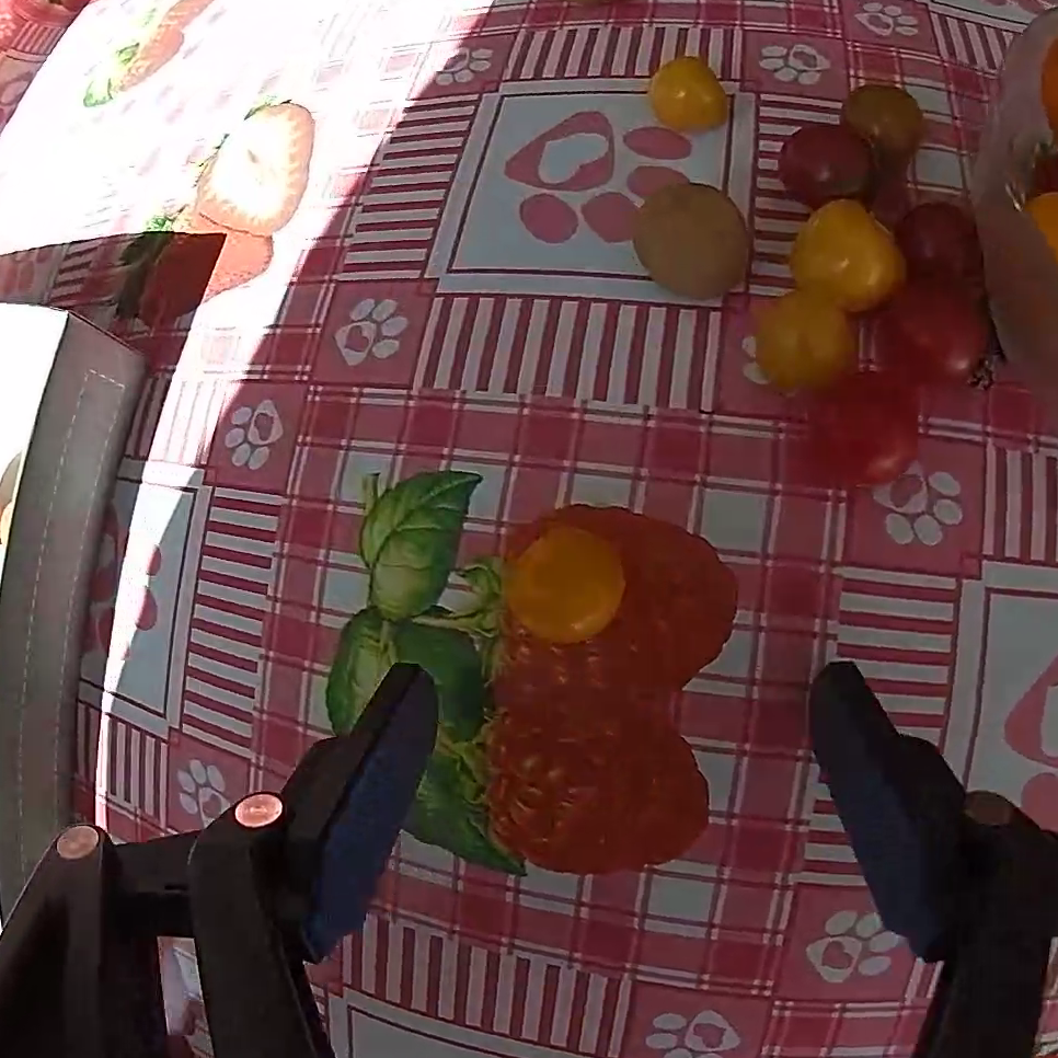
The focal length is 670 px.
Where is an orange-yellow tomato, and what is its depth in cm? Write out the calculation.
Pixel: (564, 584)
Edges: (503, 567), (621, 604)
Size in pixels = √((621 − 503)² + (604 − 567)²) = 124 px
Actual size ≈ 2.3 cm
Distance = focal length × actual size / size in pixels = 670 × 2.3 / 124 = 12.4 cm
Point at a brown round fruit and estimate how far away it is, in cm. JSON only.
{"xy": [690, 241], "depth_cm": 12.7}
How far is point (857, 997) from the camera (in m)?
0.108
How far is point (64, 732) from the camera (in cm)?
13.8
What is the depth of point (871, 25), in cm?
15.4
